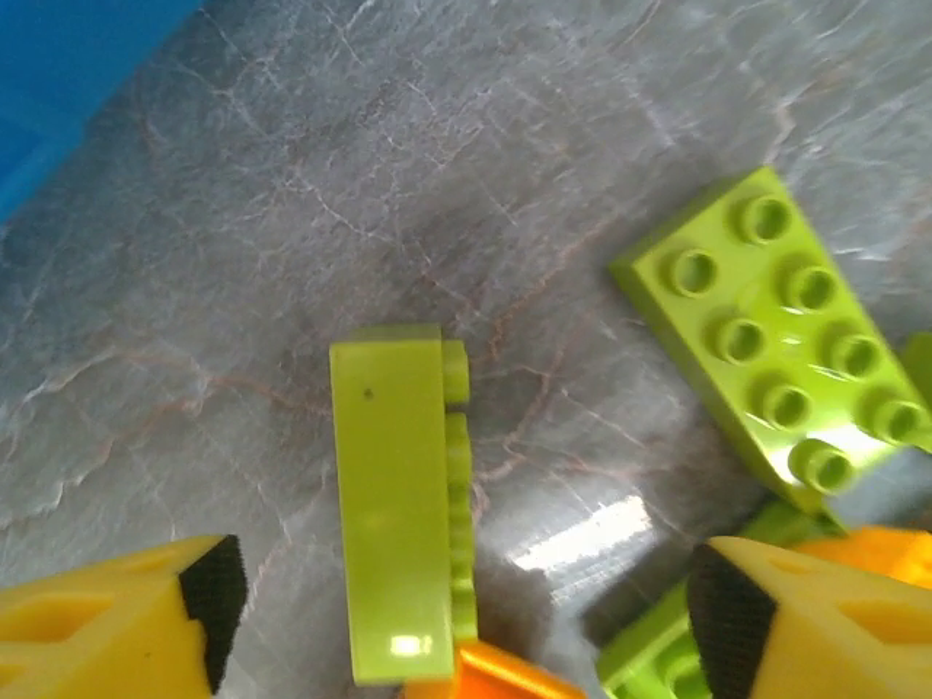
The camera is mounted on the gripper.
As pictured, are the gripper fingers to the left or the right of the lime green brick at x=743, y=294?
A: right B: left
B
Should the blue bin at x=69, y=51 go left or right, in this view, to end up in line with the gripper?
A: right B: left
A
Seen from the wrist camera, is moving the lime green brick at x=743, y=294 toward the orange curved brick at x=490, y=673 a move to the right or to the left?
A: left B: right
A
